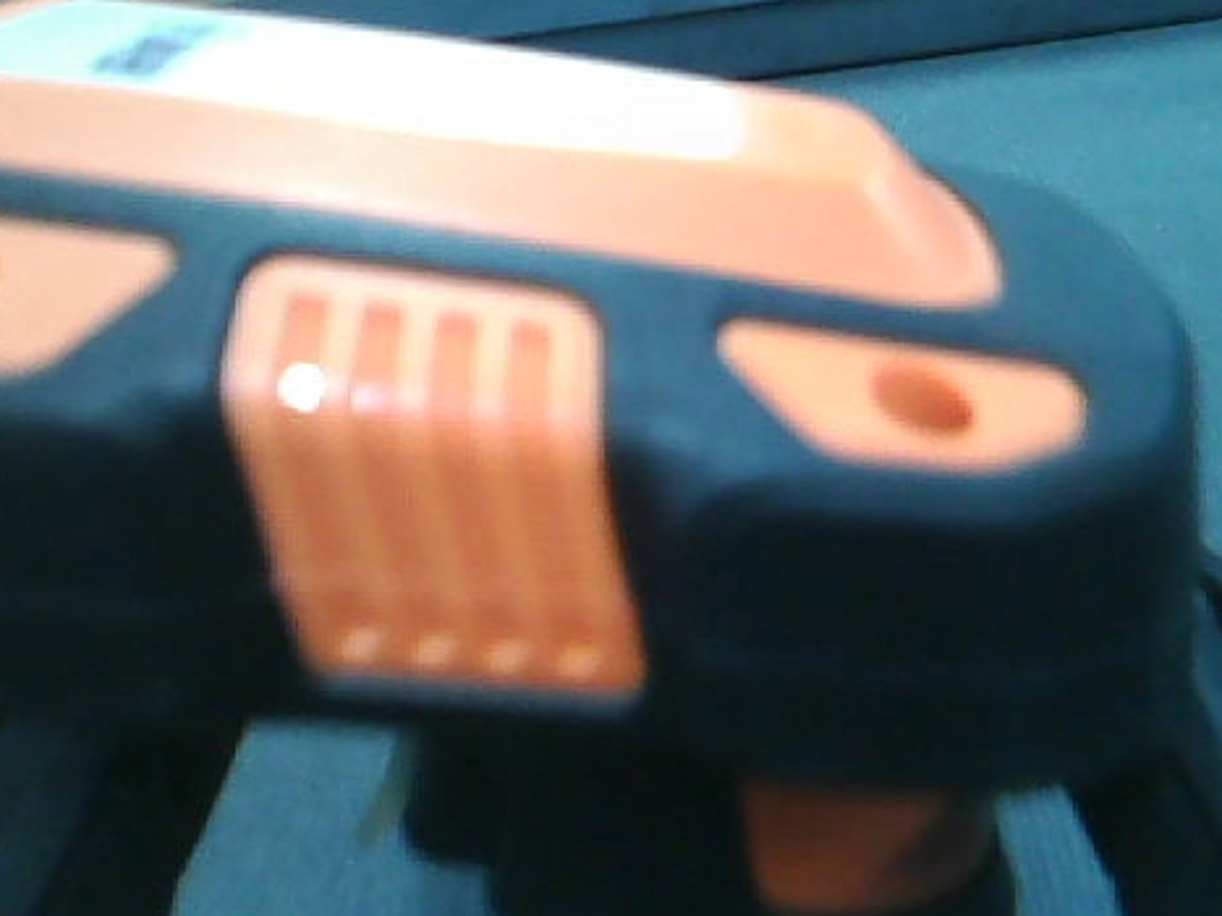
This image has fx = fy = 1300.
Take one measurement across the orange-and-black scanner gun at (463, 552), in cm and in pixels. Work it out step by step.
Real size: about 6.0 cm
Edge pixels: (422, 841), (534, 56)
Apparent size = sqrt((534 - 422)^2 + (841 - 56)^2) = 793 px
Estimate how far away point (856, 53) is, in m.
0.686
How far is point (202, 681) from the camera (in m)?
0.067
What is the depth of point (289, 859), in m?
0.230
